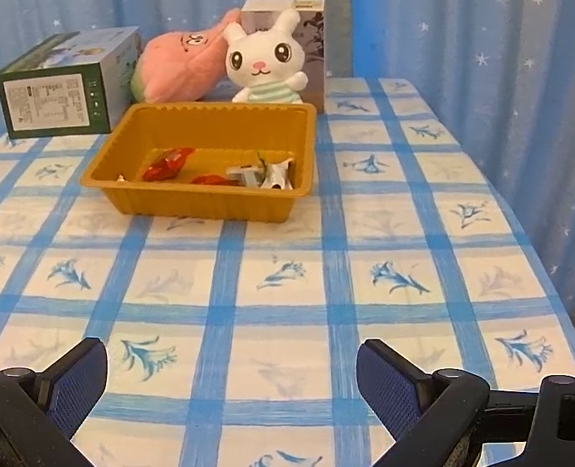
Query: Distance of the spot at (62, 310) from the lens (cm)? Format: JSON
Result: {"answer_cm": 48.1}
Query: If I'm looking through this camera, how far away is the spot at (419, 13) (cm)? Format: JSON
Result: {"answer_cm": 92.9}
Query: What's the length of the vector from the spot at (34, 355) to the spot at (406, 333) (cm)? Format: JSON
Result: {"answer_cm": 35.4}
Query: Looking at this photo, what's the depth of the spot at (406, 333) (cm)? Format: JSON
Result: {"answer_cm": 46.2}
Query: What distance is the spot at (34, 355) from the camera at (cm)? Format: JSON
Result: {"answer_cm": 43.0}
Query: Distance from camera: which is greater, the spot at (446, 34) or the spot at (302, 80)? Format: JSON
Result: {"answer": "spot at (446, 34)"}
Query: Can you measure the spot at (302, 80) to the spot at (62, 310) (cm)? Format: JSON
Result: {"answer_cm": 48.5}
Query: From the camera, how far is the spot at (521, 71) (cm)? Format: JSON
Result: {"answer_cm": 89.3}
